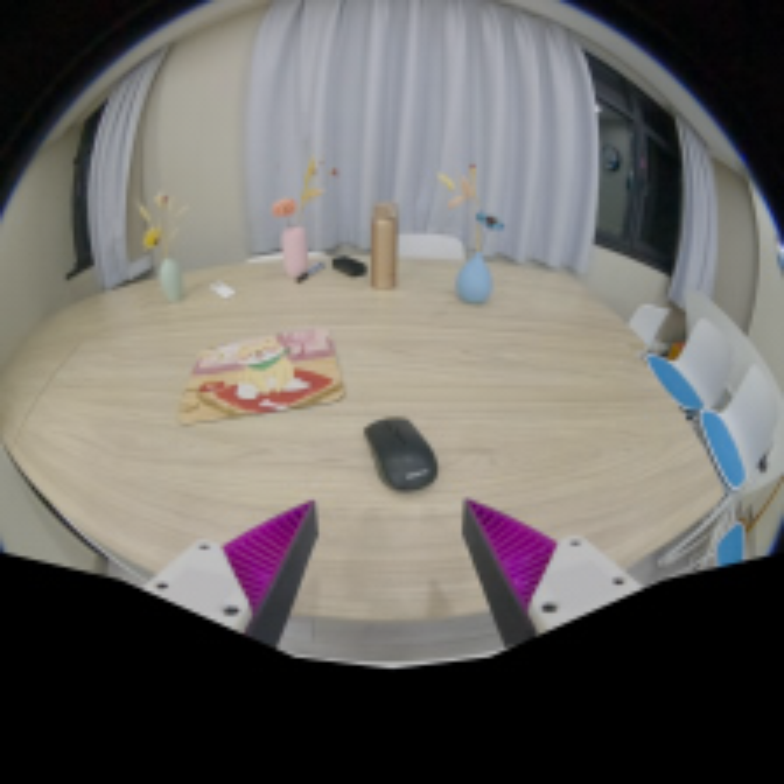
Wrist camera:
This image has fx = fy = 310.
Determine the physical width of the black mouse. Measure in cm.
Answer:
5.5 centimetres
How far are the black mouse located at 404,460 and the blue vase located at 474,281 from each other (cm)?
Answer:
48.9 centimetres
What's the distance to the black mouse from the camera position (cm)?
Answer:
30.9 centimetres
